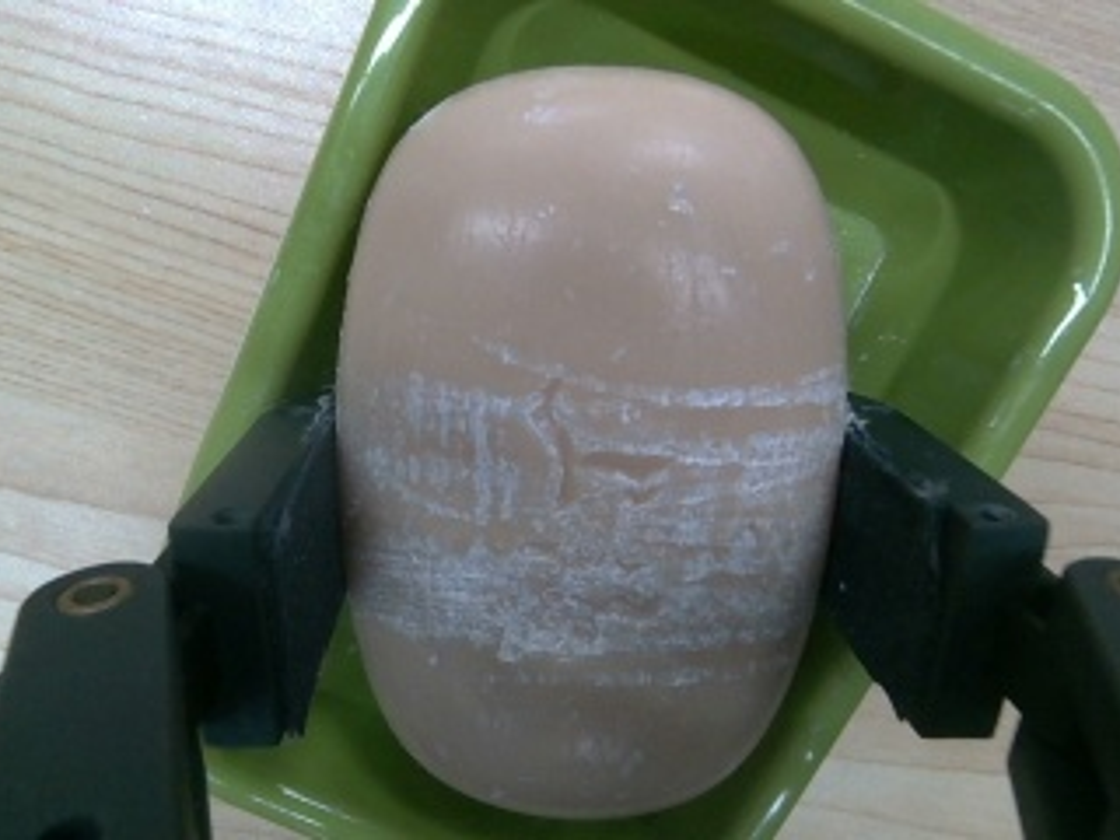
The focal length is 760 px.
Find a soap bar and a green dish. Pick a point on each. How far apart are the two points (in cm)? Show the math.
Soap bar: pixel (589, 383), depth: about 7.1 cm
Green dish: pixel (957, 145), depth: about 9.7 cm
Gap in the image plane: about 5.9 cm
Depth gap = 9.7 - 7.1 = 2.6 cm
Straight-line distance = sqrt(gap in the image plane^2 + depth gap^2) = sqrt(5.9^2 + 2.6^2) = 6.4 cm
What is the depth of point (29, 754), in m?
0.050
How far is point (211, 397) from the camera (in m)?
0.131
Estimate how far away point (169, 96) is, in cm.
12.2
